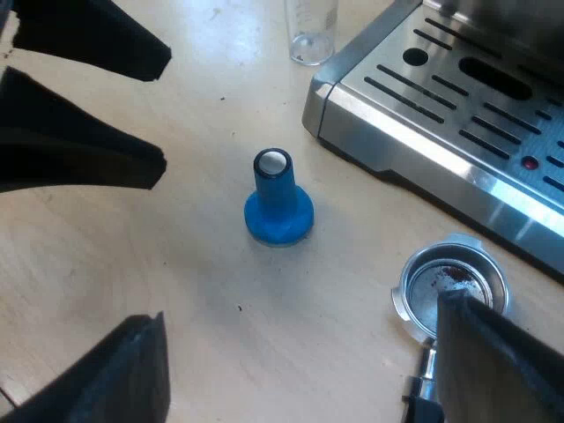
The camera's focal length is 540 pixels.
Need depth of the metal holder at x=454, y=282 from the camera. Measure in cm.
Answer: About 31.9 cm
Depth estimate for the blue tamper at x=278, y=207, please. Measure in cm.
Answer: About 36.2 cm
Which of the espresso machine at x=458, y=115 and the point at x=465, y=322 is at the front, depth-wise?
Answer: The point at x=465, y=322
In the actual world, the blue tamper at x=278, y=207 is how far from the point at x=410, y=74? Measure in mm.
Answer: About 138 mm
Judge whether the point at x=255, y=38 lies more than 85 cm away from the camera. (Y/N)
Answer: N
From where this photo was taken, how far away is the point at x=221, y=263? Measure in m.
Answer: About 0.382 m
